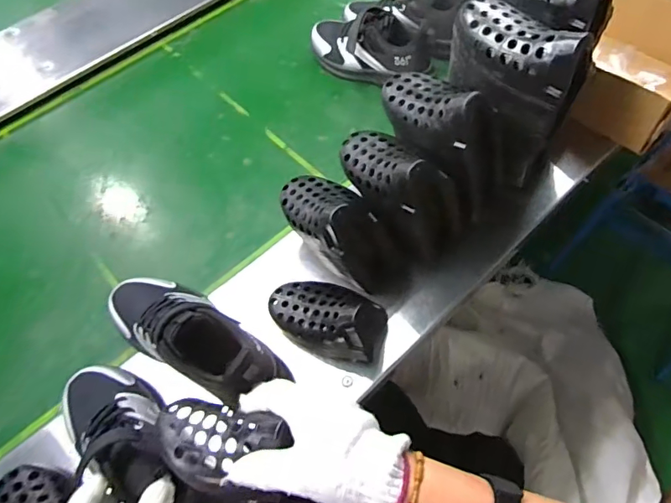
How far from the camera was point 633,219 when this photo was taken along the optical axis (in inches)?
49.52

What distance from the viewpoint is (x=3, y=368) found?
641 mm

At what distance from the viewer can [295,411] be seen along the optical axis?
0.512 m

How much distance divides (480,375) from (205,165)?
2.595 ft

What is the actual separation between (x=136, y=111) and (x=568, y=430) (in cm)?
112.2

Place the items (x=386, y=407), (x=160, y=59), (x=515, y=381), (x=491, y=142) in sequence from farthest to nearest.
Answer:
(x=515, y=381) → (x=160, y=59) → (x=386, y=407) → (x=491, y=142)

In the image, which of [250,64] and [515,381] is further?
[515,381]

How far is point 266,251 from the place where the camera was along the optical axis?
670mm

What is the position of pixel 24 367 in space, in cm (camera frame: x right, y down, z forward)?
(-40.2, 15.1, 63.8)

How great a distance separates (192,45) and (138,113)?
0.660ft

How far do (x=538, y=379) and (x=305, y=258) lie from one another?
0.726 meters

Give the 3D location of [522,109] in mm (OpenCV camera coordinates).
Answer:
(208, -158, 514)

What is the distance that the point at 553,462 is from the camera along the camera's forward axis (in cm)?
100.3

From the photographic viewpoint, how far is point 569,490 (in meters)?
0.993

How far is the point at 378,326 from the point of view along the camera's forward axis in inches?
22.07

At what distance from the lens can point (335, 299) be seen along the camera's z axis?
0.556m

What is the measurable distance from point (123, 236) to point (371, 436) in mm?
546

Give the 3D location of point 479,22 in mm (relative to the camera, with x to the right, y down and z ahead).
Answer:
(159, -253, 514)

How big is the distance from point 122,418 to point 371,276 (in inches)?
12.16

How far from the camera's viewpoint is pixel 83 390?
1.748 feet

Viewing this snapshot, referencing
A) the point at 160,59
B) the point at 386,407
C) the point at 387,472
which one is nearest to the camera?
the point at 387,472

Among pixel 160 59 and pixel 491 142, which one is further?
pixel 160 59

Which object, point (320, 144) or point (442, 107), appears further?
point (320, 144)
